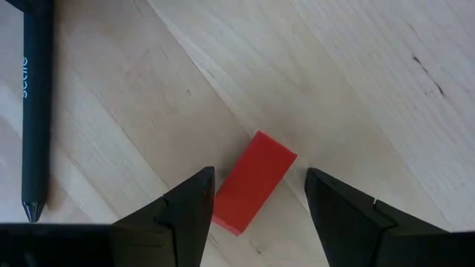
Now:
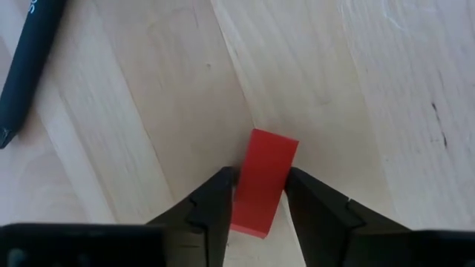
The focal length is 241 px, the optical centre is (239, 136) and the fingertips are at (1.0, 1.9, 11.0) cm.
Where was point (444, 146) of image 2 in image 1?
[441, 95]
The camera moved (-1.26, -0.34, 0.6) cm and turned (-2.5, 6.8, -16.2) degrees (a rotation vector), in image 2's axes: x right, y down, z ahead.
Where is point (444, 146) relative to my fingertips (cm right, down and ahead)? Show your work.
Same point in image 1: (441, 95)
Lens distortion: small
Corrected for the turn = (441, 95) rotated by (2.5, -6.8, 16.2) degrees = (402, 138)
Parallax in x = 402 - 444 = -42 px
Pixels from centre = 402 - 239 = 163 px
Depth = (focal length * move right - pixels from centre * move ahead) / parallax = (241 * (-1.26) - 163 * 0.6) / (-42) = (-303.66 - 97.8) / (-42) = -401.46 / (-42) = 9.6 cm
Right of the camera ≈ 8.3 cm
Down from the camera ≈ 0.4 cm
Offset = (right, down, depth) - fingertips = (8.3, 0.4, 9.6) - (1.0, 1.9, 11.0) = (7.3, -1.5, -1.4) cm
If I closed now, would that point be between the fingertips? no
